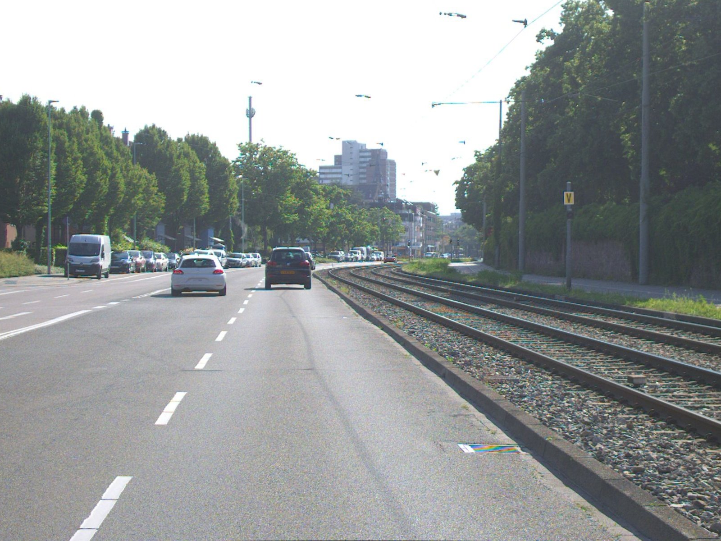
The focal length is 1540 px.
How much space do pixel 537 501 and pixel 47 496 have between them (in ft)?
9.90

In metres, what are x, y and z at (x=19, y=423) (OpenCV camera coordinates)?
(-3.00, 1.33, 13.56)

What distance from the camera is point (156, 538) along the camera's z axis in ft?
27.2

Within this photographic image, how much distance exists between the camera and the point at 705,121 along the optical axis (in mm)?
56429

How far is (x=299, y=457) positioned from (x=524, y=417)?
255cm

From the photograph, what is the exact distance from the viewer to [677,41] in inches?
2291

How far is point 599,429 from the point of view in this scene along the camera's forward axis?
12.8m

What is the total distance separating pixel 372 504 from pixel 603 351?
15.1 m

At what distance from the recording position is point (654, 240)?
195 ft

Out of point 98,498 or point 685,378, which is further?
point 685,378

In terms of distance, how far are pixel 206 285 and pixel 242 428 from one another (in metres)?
36.9

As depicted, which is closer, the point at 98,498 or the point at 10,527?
the point at 10,527

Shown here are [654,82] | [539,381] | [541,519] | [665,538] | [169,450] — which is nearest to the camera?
[665,538]

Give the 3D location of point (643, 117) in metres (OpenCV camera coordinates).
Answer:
(12.31, -6.58, 67.21)

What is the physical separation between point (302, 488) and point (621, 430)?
152 inches

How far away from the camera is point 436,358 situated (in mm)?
21360

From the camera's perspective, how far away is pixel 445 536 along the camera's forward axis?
8.34 meters

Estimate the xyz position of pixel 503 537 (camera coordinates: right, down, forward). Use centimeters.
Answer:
(77, 143, 832)

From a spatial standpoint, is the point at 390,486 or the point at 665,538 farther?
the point at 390,486

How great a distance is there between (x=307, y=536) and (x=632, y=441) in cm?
454

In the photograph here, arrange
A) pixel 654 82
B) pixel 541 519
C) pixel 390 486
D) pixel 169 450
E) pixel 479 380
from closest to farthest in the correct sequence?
pixel 541 519, pixel 390 486, pixel 169 450, pixel 479 380, pixel 654 82

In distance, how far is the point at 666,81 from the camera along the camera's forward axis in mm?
59679

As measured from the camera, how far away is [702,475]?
33.2 feet
